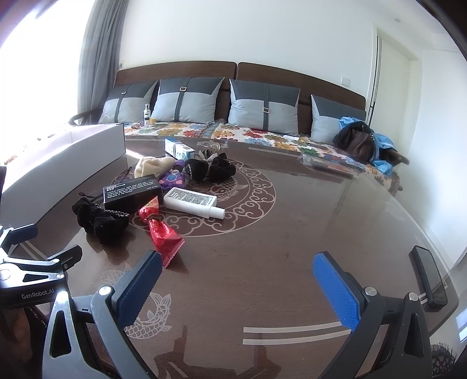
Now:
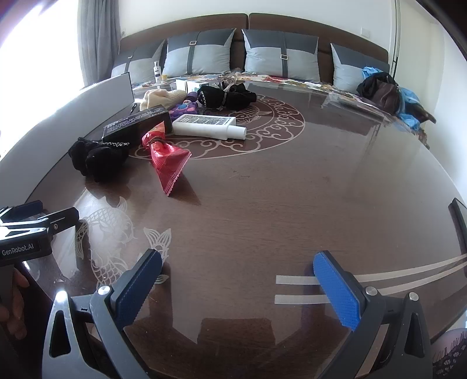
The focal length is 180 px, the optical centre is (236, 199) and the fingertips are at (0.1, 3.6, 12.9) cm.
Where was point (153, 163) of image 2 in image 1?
[153, 241]
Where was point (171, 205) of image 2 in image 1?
[168, 276]
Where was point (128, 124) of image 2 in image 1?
[127, 193]
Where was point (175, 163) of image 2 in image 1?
[171, 244]
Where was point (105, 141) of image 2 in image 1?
[107, 208]
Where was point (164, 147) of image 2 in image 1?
[160, 225]
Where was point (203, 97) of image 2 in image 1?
[190, 169]
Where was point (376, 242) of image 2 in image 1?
[319, 303]
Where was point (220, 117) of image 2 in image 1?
[204, 194]
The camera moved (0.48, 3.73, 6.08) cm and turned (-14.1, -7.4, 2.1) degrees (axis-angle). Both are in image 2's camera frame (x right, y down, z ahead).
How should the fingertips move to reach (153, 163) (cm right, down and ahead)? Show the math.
Same point in image 1: (153, 241)
Lens distortion: too large to triangulate
Depth ≈ 15.5 cm
Right of the camera ≈ -7.8 cm
Down from the camera ≈ -3.5 cm
Offset = (right, down, depth) - fingertips = (-7.8, -3.5, 15.5) - (0.1, 3.6, 12.9) = (-7.9, -7.1, 2.6) cm
Between the fingers? no
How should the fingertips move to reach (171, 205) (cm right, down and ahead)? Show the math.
Same point in image 1: (168, 276)
Lens distortion: too large to triangulate
Depth ≈ 14.6 cm
Right of the camera ≈ -5.5 cm
Down from the camera ≈ 0.5 cm
Offset = (right, down, depth) - fingertips = (-5.5, 0.5, 14.6) - (0.1, 3.6, 12.9) = (-5.6, -3.1, 1.7) cm
Between the fingers? no
